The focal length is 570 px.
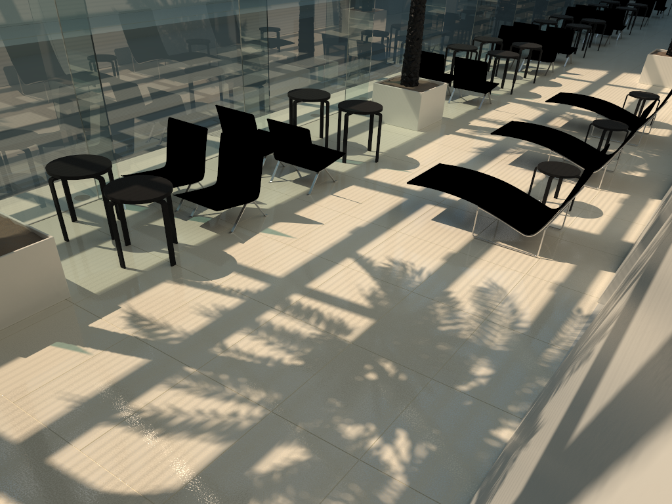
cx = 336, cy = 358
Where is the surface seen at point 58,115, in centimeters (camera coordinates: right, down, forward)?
(-319, -278, 656)

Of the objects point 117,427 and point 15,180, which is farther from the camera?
point 15,180

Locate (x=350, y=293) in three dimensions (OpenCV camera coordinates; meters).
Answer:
(0.15, -0.67, 5.88)

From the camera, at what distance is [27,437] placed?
4150mm

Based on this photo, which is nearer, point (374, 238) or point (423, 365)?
point (423, 365)

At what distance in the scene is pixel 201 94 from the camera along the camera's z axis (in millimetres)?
8147

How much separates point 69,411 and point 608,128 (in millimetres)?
8984

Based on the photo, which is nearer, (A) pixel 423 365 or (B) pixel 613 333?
(B) pixel 613 333

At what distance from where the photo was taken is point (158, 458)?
405 centimetres

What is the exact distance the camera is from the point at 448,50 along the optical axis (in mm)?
13763

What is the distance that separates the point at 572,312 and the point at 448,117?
6793 millimetres

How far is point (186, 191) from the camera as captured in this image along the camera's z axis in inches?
286

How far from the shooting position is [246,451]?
4.13 meters

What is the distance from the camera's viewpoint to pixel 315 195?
7.82m

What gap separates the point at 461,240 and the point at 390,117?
4633mm

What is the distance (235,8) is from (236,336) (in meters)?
5.54

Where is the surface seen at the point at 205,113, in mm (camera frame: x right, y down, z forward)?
(-1898, -3573, 8336)

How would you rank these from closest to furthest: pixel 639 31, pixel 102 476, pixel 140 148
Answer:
pixel 102 476, pixel 140 148, pixel 639 31

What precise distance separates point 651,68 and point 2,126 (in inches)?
566

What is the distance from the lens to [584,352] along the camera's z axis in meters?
2.73

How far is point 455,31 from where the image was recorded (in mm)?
13653

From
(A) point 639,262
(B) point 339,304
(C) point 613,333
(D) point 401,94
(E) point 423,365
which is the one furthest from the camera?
(D) point 401,94

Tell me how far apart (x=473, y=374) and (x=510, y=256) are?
2350mm
